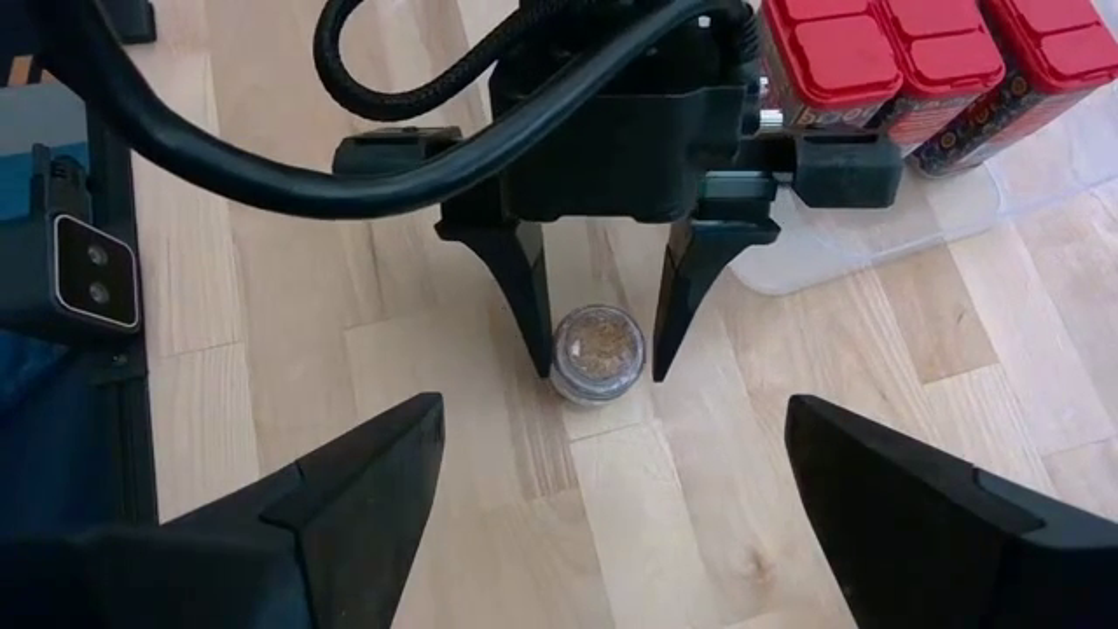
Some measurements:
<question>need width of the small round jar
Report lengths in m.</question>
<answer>0.038 m</answer>
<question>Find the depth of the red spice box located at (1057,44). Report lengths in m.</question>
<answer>0.245 m</answer>
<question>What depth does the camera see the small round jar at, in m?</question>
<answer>0.241 m</answer>
